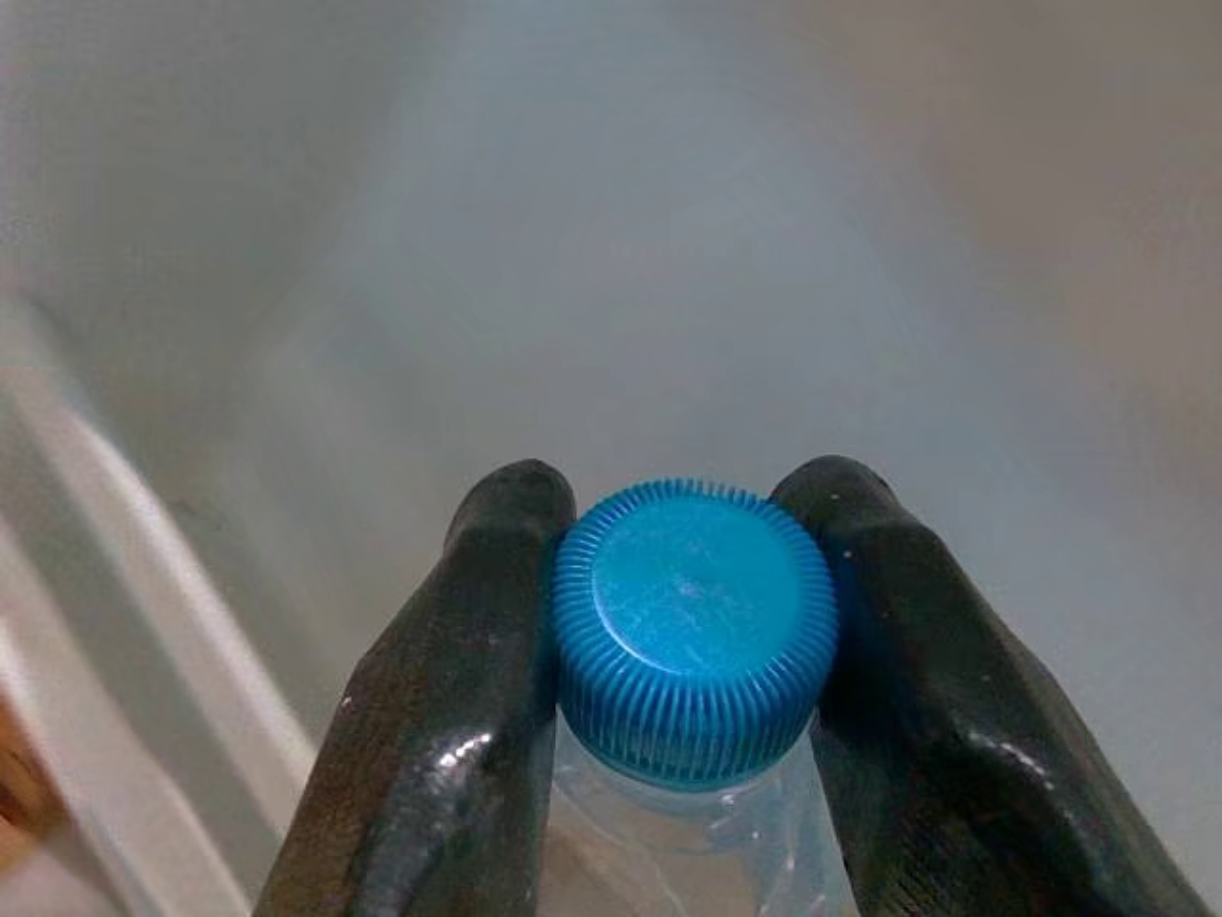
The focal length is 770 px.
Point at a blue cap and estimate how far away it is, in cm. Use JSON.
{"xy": [692, 656], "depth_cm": 6.9}
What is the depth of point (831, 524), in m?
0.080
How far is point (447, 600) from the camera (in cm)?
6.8
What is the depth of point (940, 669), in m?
0.062
